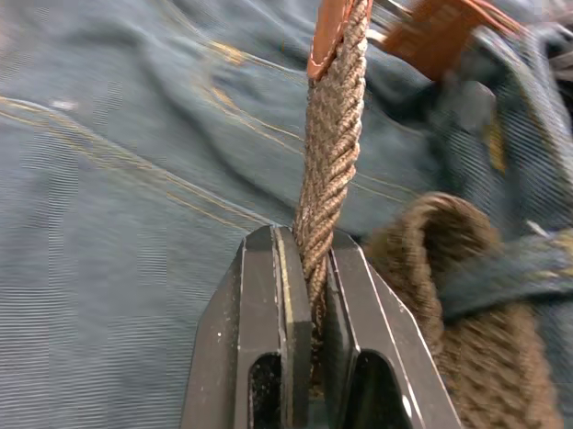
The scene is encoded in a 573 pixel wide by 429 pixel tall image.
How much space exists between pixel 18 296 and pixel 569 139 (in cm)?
18.1

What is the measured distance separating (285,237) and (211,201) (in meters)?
0.057

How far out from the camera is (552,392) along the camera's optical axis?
0.294 ft

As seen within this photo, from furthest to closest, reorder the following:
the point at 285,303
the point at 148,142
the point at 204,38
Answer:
the point at 204,38
the point at 148,142
the point at 285,303

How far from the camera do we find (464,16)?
144 millimetres

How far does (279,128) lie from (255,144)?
1.3cm

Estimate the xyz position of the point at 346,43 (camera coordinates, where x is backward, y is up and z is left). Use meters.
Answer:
(-0.078, 0.037, -0.013)

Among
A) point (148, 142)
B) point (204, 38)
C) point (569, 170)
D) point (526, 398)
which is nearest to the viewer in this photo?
point (526, 398)

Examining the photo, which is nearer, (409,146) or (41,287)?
(41,287)

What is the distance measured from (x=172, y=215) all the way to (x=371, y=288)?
0.081 m

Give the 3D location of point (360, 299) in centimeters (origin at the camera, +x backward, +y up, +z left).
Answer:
(-6.5, -1.5, -1.3)

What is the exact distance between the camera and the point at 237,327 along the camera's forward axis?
61 millimetres

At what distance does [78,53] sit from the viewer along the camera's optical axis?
6.06 inches

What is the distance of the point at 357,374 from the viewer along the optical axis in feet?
0.195

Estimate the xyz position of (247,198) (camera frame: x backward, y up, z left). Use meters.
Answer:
(-0.130, 0.006, 0.014)

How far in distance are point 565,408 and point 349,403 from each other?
0.064m

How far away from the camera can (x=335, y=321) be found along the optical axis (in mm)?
64

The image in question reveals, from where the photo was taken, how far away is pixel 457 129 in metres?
0.147

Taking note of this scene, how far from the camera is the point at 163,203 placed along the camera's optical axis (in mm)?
127

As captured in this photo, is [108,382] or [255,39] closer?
[108,382]

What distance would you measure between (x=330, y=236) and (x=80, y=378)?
85 millimetres

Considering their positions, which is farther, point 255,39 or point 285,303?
point 255,39

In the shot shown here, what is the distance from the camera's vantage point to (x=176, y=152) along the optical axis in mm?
135
